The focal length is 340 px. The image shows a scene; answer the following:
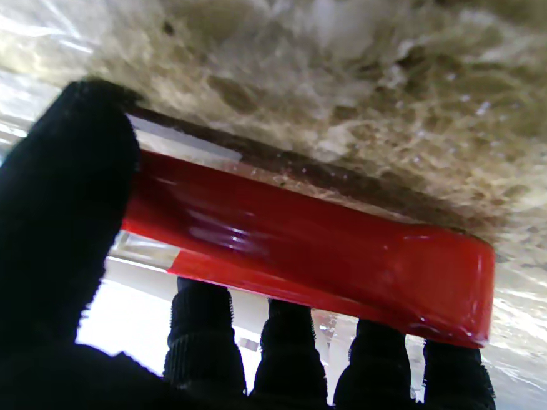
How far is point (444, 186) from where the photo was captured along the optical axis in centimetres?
8.0

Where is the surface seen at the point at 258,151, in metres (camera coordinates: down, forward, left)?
(-0.014, 0.092, 0.004)

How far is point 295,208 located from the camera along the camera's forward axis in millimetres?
86

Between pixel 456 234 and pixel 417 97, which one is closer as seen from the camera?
pixel 417 97

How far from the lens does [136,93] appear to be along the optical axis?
8.6cm

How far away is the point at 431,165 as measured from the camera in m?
0.075

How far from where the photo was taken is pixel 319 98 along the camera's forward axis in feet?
0.222

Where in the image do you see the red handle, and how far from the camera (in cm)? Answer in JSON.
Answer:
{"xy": [307, 249], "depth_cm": 8.4}

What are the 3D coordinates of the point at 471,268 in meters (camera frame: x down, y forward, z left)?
(0.016, 0.085, -0.050)

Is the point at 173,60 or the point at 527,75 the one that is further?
the point at 173,60

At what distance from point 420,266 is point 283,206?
1.47 inches

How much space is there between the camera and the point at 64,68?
0.086 metres

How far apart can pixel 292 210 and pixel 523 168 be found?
0.049 metres

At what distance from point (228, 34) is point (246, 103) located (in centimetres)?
1.7

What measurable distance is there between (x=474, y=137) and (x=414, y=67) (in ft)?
0.065

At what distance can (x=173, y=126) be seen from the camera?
9.4 centimetres

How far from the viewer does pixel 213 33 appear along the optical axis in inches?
2.42
